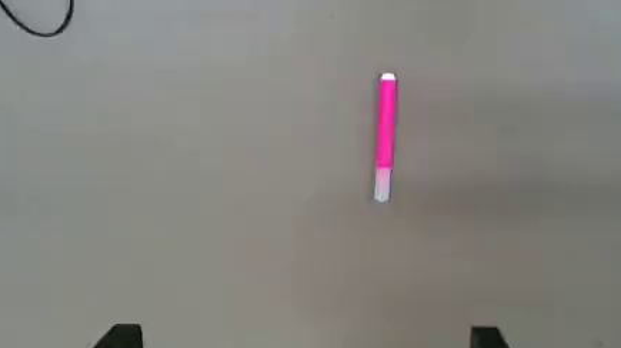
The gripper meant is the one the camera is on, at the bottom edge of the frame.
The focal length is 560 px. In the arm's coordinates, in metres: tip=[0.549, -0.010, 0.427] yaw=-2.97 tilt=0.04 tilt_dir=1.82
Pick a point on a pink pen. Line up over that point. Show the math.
Pink pen: pixel (387, 134)
Spot straight below the gripper: (337, 133)
Gap right in the image ≈ 0.053 m
Gap up in the image ≈ -0.001 m
Image right, in the arm's axes = (cos(yaw), sin(yaw)) = (cos(-2.97), sin(-2.97)) = (-0.985, -0.171)
Image up, in the arm's axes = (-sin(yaw), cos(yaw)) = (0.171, -0.985)
Move = gap right · image right + gap up · image up = 0.053 · (-0.985, -0.171) + (-0.001) · (0.171, -0.985) = (-0.052, -0.008) m
New position = tip + move = (0.549, -0.010) + (-0.052, -0.008) = (0.497, -0.018) m
Length of the move = √((-0.052)² + (-0.008)²) = 0.053 m
Lined up to begin with (within 0.02 m)? 0.053 ≥ 0.02, so no
